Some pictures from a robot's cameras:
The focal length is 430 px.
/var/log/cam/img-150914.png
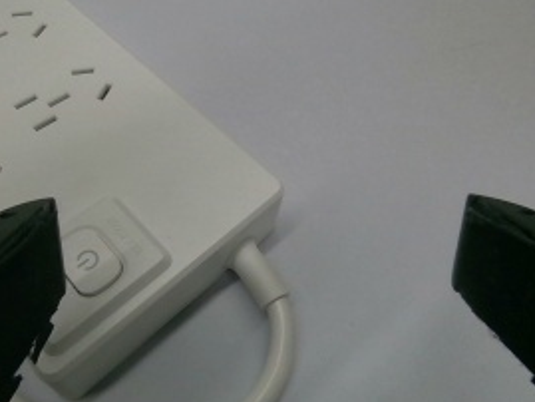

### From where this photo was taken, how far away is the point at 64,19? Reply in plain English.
It's 0.163 m away.

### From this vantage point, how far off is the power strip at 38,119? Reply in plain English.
About 0.135 m from the camera.

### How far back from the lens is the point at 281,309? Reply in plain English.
Depth: 0.132 m.

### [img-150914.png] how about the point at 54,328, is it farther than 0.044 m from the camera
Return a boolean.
True

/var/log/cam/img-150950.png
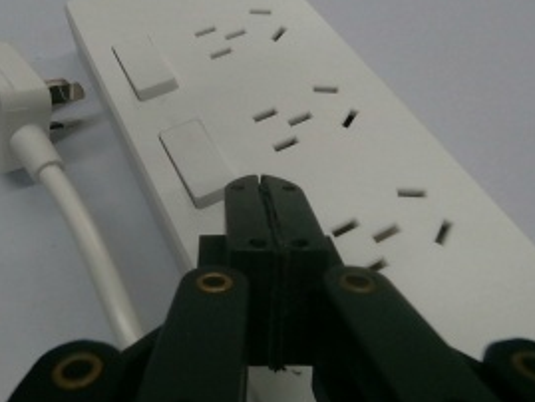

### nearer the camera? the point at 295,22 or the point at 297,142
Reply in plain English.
The point at 297,142, I think.

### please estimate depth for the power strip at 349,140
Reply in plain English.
It's about 0.136 m away.

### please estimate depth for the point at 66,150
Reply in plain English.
0.153 m, roughly.

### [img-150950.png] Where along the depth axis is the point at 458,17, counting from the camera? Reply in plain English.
The point at 458,17 sits about 0.209 m away.

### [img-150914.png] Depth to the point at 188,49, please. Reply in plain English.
It's 0.202 m away.

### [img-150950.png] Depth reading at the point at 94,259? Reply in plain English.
Around 0.109 m.

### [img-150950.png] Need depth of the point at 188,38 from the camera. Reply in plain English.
About 0.152 m.

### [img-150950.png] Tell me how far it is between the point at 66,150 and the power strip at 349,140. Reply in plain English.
Best guess: 0.101 m.

